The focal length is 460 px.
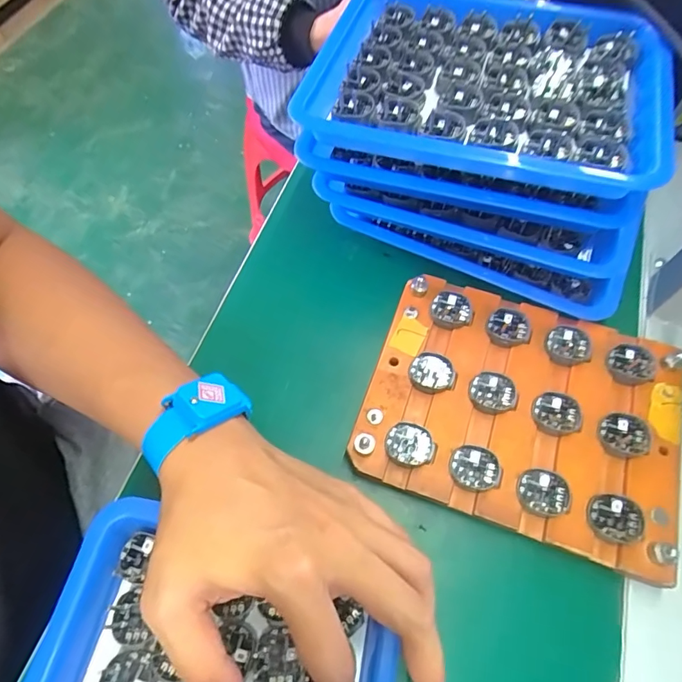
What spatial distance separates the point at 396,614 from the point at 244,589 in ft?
0.220

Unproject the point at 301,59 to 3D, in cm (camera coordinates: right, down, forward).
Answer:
(-4.1, -29.8, 48.5)

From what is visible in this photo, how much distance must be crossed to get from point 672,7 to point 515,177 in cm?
17.8

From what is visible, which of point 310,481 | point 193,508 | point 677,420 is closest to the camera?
point 193,508

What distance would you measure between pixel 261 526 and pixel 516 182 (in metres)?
0.232

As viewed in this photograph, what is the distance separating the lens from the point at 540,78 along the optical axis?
302 mm

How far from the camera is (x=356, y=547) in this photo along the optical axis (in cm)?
21.9

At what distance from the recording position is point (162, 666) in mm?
237

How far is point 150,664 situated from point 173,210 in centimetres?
137.5

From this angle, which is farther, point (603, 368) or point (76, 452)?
point (76, 452)

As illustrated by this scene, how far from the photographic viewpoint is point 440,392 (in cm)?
29.4

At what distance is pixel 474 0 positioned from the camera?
31.4 centimetres

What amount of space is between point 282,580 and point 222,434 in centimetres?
8.5

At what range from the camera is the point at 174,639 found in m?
0.197

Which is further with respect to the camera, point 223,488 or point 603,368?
point 603,368

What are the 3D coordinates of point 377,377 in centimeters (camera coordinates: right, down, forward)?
(2.4, 2.4, 30.0)

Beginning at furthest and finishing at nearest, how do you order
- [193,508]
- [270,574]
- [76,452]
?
[76,452], [193,508], [270,574]

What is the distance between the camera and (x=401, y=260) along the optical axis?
1.178 feet

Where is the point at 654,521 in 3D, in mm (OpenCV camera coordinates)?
(174, 100, 259)

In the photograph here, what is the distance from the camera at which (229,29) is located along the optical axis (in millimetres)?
499

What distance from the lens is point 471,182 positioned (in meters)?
0.279

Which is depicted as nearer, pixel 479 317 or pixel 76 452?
pixel 479 317

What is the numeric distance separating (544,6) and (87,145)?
1808mm
